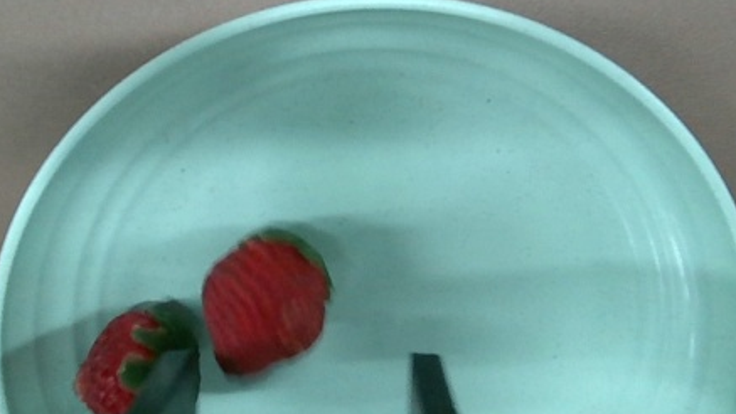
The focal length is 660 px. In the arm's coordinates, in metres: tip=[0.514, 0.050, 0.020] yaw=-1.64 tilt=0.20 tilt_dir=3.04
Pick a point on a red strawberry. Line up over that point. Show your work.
Red strawberry: at (266, 291)
Where the gripper would land: (307, 326)
Error right in the image: about -0.008 m
Error up in the image: about 0.025 m
Image right, in the arm's axes = (cos(yaw), sin(yaw)) = (cos(-1.64), sin(-1.64)) = (-0.069, -0.998)
Image up, in the arm's axes = (-sin(yaw), cos(yaw)) = (0.998, -0.069)
Move = error right * image right + error up * image up = -0.008 * (-0.069, -0.998) + 0.025 * (0.998, -0.069) = (0.026, 0.006) m
New position = tip + move = (0.514, 0.050) + (0.026, 0.006) = (0.540, 0.056) m
Length of the move = sqrt(0.026^2 + 0.006^2) = 0.027 m
Lined up before the move (within 0.02 m)? 0.027 >= 0.02, so no
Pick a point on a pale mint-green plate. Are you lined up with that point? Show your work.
Pale mint-green plate: at (514, 216)
Where the gripper would land: (307, 326)
Error right in the image: about 0.059 m
Error up in the image: about 0.034 m
Image right, in the arm's axes = (cos(yaw), sin(yaw)) = (cos(-1.64), sin(-1.64)) = (-0.069, -0.998)
Image up, in the arm's axes = (-sin(yaw), cos(yaw)) = (0.998, -0.069)
Move = error right * image right + error up * image up = 0.059 * (-0.069, -0.998) + 0.034 * (0.998, -0.069) = (0.030, -0.061) m
New position = tip + move = (0.514, 0.050) + (0.030, -0.061) = (0.544, -0.011) m
Length of the move = sqrt(0.030^2 + (-0.061)^2) = 0.068 m
Lined up (within 0.02 m)? 0.068 >= 0.02, so no
